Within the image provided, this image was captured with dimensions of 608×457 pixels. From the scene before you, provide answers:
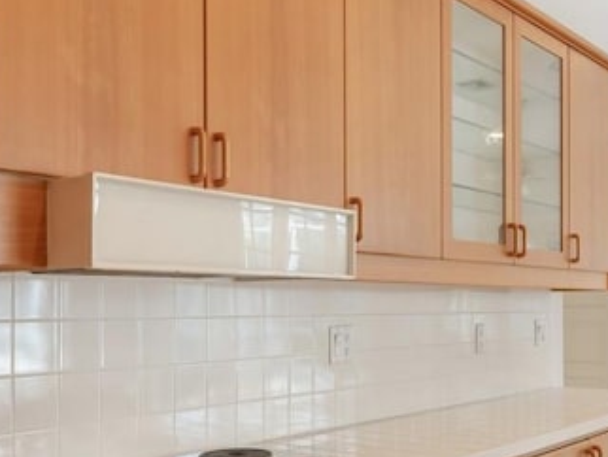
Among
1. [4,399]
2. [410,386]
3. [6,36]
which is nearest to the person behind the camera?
[6,36]

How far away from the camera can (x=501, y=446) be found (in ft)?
6.87

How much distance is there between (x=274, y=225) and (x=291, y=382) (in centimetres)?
74

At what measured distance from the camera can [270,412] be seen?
7.42 ft

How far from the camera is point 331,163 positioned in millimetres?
2036

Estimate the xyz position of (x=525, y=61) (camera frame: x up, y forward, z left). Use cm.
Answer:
(56, 281, -75)

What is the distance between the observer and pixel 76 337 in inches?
73.5

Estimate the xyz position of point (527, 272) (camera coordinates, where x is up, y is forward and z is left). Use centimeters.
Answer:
(-15, 277, -76)

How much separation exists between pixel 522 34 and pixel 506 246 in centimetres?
72

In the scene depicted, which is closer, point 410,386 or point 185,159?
point 185,159

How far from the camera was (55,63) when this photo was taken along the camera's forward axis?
1513 mm

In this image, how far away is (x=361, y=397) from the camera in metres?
2.54

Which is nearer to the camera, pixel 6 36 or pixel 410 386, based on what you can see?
pixel 6 36

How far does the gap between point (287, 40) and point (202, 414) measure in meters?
0.93

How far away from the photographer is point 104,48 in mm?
1591

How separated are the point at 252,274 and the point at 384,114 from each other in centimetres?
73

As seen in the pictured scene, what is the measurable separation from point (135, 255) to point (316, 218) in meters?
0.47

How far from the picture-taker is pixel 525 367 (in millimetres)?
3369

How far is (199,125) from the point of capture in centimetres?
173

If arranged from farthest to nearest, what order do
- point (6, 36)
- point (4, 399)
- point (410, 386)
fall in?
point (410, 386), point (4, 399), point (6, 36)

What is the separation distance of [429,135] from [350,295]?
1.79ft

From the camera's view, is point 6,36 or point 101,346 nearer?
point 6,36

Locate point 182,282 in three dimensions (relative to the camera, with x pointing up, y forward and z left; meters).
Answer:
(-0.13, 2.08, 0.29)
